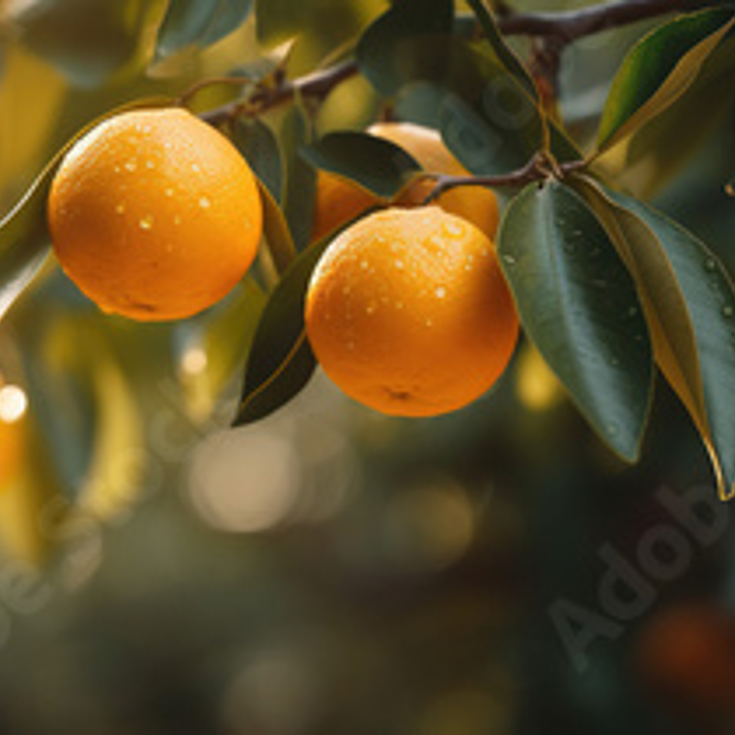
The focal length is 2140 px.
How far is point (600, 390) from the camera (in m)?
0.62
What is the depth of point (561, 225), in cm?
65.3
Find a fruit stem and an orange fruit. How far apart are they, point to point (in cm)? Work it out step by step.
Fruit stem: at (502, 180), depth ≈ 68.5 cm
Orange fruit: at (155, 215), depth ≈ 67.0 cm
Difference across the image ≈ 11.2 cm
Depth difference = 68.5 − 67.0 = 1.5 cm
Straight-line distance = √(difference across the image² + depth difference²) = √(11.2² + 1.5²) = 11.3 cm
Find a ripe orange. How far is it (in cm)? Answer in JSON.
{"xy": [411, 313], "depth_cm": 64.8}
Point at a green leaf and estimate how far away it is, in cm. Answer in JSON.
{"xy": [687, 323], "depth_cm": 64.4}
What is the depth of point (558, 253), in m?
0.64
